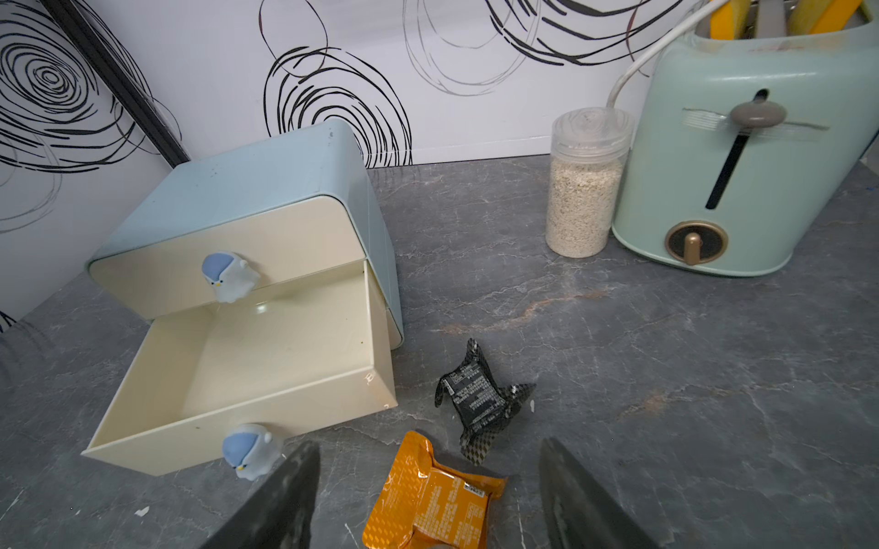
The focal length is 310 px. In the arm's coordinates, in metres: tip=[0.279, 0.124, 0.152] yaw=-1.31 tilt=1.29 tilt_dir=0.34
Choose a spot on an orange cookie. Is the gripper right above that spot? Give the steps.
Orange cookie: at (432, 495)
Where the gripper would land: (486, 532)
Error right in the image ≈ -0.032 m
Error up in the image ≈ 0.019 m
Image right, in the arm's axes = (cos(yaw), sin(yaw)) = (cos(-1.31), sin(-1.31)) = (0.258, -0.966)
Image up, in the arm's axes = (-sin(yaw), cos(yaw)) = (0.966, 0.258)
Move = error right · image right + error up · image up = -0.032 · (0.258, -0.966) + 0.019 · (0.966, 0.258) = (0.010, 0.036) m
Target = tip + move = (0.279, 0.124) + (0.010, 0.036) = (0.289, 0.160) m
Length of the move = √(0.010² + 0.036²) = 0.037 m
Lined up (within 0.02 m)? 0.037 ≥ 0.02, so no
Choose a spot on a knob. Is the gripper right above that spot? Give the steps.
Knob: at (249, 449)
Where the gripper would land: (486, 532)
Error right in the image ≈ -0.118 m
Error up in the image ≈ 0.026 m
Image right, in the arm's axes = (cos(yaw), sin(yaw)) = (cos(-1.31), sin(-1.31)) = (0.258, -0.966)
Image up, in the arm's axes = (-sin(yaw), cos(yaw)) = (0.966, 0.258)
Move = error right · image right + error up · image up = -0.118 · (0.258, -0.966) + 0.026 · (0.966, 0.258) = (-0.005, 0.121) m
Target = tip + move = (0.279, 0.124) + (-0.005, 0.121) = (0.274, 0.245) m
Length of the move = √((-0.005)² + 0.121²) = 0.121 m
Lined up (within 0.02 m)? 0.121 ≥ 0.02, so no
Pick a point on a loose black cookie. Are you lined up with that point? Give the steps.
Loose black cookie: at (480, 404)
Where the gripper would land: (486, 532)
Error right in the image ≈ 0.005 m
Error up in the image ≈ 0.071 m
Image right, in the arm's axes = (cos(yaw), sin(yaw)) = (cos(-1.31), sin(-1.31)) = (0.258, -0.966)
Image up, in the arm's axes = (-sin(yaw), cos(yaw)) = (0.966, 0.258)
Move = error right · image right + error up · image up = 0.005 · (0.258, -0.966) + 0.071 · (0.966, 0.258) = (0.070, 0.013) m
Target = tip + move = (0.279, 0.124) + (0.070, 0.013) = (0.349, 0.137) m
Length of the move = √(0.070² + 0.013²) = 0.071 m
Lined up (within 0.02 m)? 0.071 ≥ 0.02, so no
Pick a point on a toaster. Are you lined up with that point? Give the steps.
Toaster: at (760, 167)
Where the gripper would land: (486, 532)
Error right in the image ≈ 0.214 m
Error up in the image ≈ 0.160 m
Image right, in the arm's axes = (cos(yaw), sin(yaw)) = (cos(-1.31), sin(-1.31)) = (0.258, -0.966)
Image up, in the arm's axes = (-sin(yaw), cos(yaw)) = (0.966, 0.258)
Move = error right · image right + error up · image up = 0.214 · (0.258, -0.966) + 0.160 · (0.966, 0.258) = (0.210, -0.165) m
Target = tip + move = (0.279, 0.124) + (0.210, -0.165) = (0.489, -0.041) m
Length of the move = √(0.210² + (-0.165)²) = 0.267 m
Lined up (within 0.02 m)? 0.267 ≥ 0.02, so no
